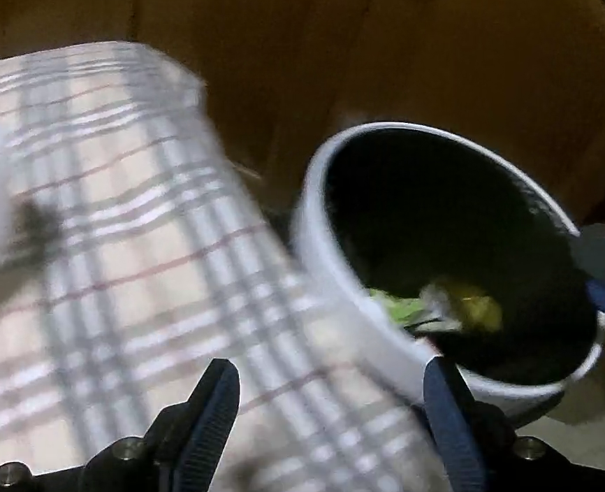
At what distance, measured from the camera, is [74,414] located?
0.142m

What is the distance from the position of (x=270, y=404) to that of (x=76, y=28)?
820 mm

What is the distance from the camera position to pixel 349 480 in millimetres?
148

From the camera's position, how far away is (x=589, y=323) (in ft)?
0.702

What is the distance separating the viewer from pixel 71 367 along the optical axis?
154mm

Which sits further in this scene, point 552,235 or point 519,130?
point 519,130

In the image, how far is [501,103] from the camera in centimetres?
53.0

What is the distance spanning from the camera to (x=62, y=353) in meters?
0.157

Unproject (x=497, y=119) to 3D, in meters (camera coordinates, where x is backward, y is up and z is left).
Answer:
(-0.547, 0.181, -0.273)

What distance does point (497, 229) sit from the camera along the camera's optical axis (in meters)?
0.288

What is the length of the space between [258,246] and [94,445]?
0.117m

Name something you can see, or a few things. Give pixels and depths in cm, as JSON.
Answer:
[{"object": "checked cloth", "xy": [125, 302], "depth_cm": 18.1}, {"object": "bin", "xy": [341, 281], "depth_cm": 18.4}]

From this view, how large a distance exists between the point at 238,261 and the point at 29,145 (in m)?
0.155

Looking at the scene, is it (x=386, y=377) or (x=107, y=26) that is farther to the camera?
(x=107, y=26)

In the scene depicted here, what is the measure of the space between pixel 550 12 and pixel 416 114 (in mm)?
249

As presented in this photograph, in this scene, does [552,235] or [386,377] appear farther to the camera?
[552,235]

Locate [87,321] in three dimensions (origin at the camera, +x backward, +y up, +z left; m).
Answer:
(-0.170, -0.032, 0.094)

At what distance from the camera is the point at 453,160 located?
29.0cm
